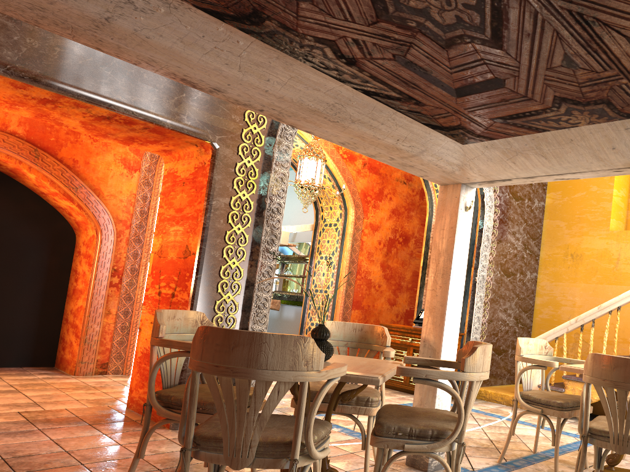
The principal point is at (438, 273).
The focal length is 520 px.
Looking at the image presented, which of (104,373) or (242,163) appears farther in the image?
(104,373)

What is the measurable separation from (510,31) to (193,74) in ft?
5.60

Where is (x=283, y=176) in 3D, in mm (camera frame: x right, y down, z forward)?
(-1665, -1014, 5484)

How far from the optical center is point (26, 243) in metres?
7.15

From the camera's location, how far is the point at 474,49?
2416 millimetres

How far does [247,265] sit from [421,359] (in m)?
2.57

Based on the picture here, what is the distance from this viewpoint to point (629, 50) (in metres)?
2.29

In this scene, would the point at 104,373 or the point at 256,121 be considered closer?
the point at 256,121

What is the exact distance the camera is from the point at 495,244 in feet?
28.8

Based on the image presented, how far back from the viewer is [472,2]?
2.05 m

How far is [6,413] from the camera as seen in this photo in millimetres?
4848

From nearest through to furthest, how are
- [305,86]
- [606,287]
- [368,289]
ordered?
[305,86]
[606,287]
[368,289]

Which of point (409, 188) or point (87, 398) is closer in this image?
point (87, 398)

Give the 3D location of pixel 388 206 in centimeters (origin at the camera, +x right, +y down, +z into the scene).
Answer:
(-116, -145, 1124)

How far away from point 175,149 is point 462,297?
338 centimetres

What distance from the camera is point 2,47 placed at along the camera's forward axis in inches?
149

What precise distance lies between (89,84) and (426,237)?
18.2 ft

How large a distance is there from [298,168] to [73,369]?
14.0ft

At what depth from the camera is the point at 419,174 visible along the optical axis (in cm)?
437

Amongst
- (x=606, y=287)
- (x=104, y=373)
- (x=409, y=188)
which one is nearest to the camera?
(x=104, y=373)

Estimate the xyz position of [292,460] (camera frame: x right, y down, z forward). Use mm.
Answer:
(-680, 871, 2446)

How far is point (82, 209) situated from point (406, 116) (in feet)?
19.0

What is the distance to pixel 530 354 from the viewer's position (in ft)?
17.5
